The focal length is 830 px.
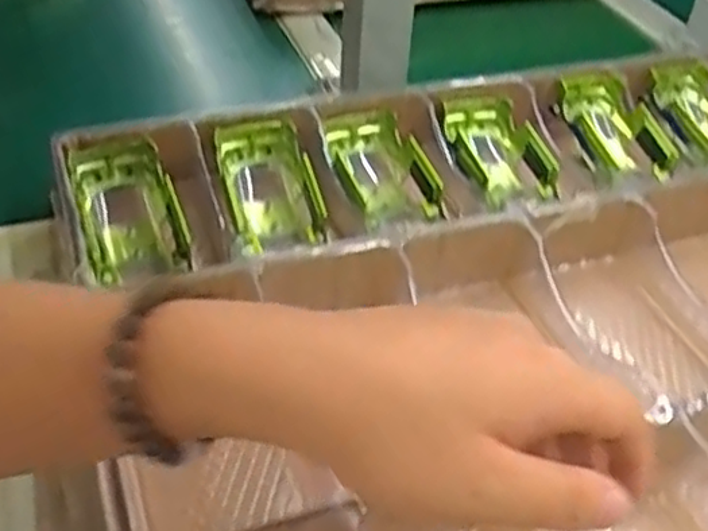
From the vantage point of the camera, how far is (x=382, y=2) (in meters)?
0.571

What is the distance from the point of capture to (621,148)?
1.983 ft

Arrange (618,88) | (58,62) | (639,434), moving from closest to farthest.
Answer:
(639,434) → (618,88) → (58,62)

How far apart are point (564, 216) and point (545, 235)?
1.8cm

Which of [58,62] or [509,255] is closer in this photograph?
[509,255]

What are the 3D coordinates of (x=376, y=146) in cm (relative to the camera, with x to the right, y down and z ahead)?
(1.6, -8.3, 57.7)

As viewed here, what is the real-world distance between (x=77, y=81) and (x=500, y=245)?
1.750 feet

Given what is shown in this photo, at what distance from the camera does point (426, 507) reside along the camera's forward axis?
232 millimetres

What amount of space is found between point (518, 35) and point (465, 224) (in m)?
0.463

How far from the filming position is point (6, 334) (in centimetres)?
28.3

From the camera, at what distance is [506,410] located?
23.5 centimetres

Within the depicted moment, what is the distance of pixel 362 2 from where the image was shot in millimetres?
576

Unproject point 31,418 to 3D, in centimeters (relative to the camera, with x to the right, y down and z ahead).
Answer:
(-11.1, 5.3, 29.3)

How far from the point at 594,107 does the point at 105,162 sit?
34.9 centimetres

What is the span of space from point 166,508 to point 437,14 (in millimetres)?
585

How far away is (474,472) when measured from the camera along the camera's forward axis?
0.230 meters

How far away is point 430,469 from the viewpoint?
22.9 cm

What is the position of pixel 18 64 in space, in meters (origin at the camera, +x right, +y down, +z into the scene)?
(-0.328, -0.198, 0.831)

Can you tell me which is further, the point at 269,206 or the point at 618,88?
the point at 618,88

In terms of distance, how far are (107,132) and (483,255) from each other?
0.785 ft

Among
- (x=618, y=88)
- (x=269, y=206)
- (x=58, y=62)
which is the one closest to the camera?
(x=269, y=206)

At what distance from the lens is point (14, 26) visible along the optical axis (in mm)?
814

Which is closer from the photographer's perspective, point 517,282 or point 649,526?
point 649,526
